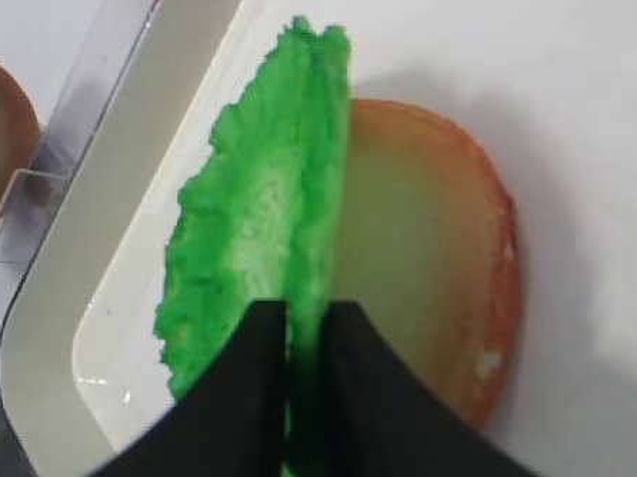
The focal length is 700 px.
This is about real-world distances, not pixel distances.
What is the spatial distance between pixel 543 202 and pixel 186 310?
93mm

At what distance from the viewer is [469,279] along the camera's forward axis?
0.156 metres

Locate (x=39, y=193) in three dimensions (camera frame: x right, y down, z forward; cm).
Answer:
(-11.6, -1.9, 28.9)

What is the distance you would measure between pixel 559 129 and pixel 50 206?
0.207 m

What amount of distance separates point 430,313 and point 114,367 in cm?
14.2

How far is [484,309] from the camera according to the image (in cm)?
15.6

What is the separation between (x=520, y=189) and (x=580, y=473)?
0.063m

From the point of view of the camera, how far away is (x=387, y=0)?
0.644ft

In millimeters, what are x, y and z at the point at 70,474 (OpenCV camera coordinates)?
(-82, 78, 235)

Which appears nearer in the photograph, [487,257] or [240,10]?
[487,257]

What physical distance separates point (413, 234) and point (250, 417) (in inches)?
3.46

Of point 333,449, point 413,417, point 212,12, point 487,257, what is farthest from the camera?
point 212,12

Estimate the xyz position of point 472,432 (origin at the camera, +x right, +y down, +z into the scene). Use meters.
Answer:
(0.017, 0.022, 0.080)

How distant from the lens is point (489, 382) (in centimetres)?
15.9

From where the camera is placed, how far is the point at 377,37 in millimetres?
197

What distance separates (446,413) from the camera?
84mm

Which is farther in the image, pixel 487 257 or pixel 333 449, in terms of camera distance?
pixel 487 257

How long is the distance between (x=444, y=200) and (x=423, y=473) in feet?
0.321

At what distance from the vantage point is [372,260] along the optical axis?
6.48 inches

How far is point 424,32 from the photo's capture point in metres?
0.188

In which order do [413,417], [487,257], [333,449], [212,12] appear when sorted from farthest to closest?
[212,12]
[487,257]
[333,449]
[413,417]

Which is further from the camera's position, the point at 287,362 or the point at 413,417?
the point at 287,362

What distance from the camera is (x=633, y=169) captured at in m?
0.152
